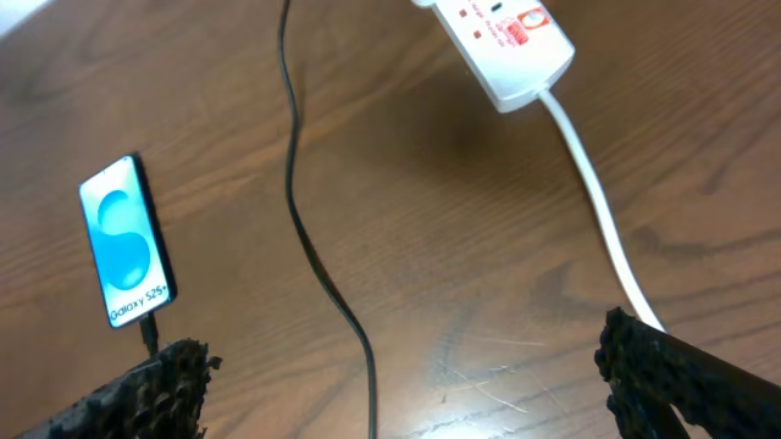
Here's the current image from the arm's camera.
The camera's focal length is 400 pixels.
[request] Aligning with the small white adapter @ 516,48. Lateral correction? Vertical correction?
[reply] 0.09 meters right / 0.06 meters up.
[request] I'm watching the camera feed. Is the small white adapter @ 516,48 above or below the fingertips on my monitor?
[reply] Above.
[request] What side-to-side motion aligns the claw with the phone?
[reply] 0.25 meters left.
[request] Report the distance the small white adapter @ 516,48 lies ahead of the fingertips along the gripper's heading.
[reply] 0.24 meters.
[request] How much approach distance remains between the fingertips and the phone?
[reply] 0.26 meters.
